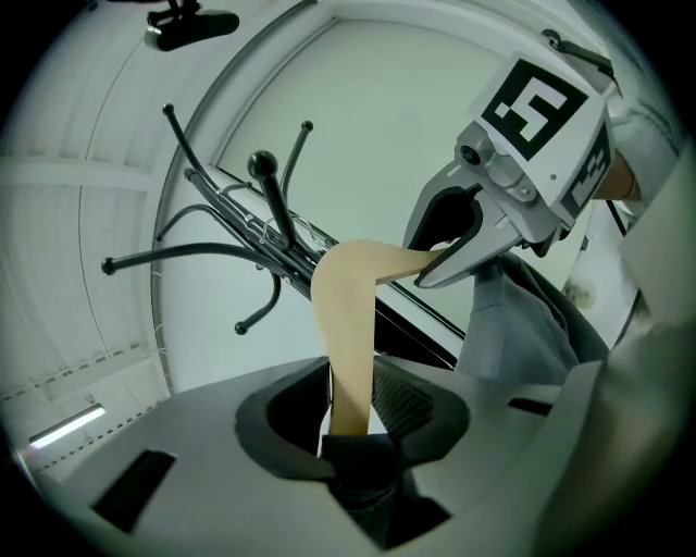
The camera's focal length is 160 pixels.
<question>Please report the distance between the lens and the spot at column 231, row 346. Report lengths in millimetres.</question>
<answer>668</answer>
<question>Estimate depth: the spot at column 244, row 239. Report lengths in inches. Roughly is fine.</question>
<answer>8</answer>
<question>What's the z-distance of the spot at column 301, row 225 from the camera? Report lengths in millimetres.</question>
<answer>667</answer>
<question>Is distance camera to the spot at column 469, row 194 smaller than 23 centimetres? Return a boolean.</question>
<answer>true</answer>
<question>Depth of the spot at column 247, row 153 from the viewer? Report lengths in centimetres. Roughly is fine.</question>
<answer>74</answer>
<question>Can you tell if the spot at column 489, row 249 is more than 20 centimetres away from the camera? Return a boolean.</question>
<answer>false</answer>
